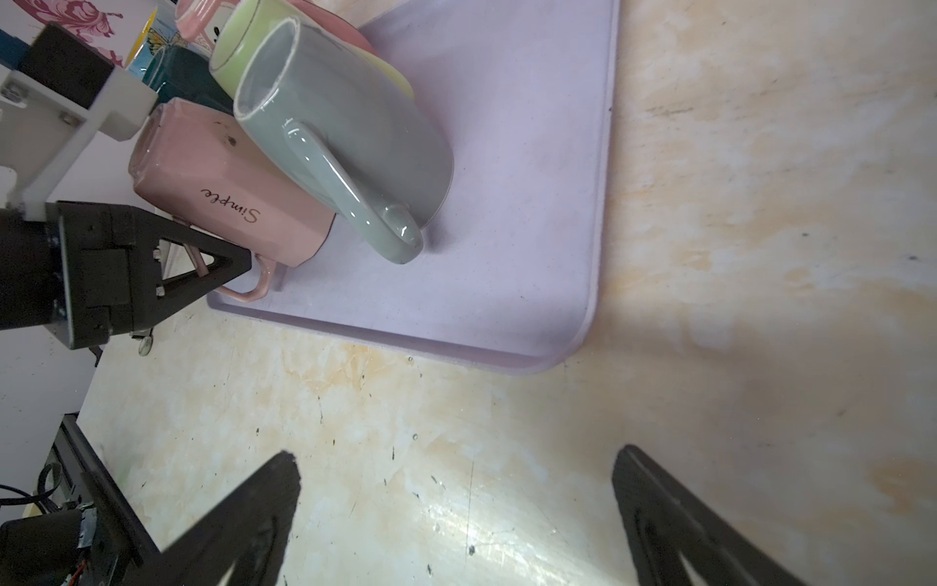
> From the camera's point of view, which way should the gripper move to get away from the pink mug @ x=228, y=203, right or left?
Right.
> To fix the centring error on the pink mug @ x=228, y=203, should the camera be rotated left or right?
Left.
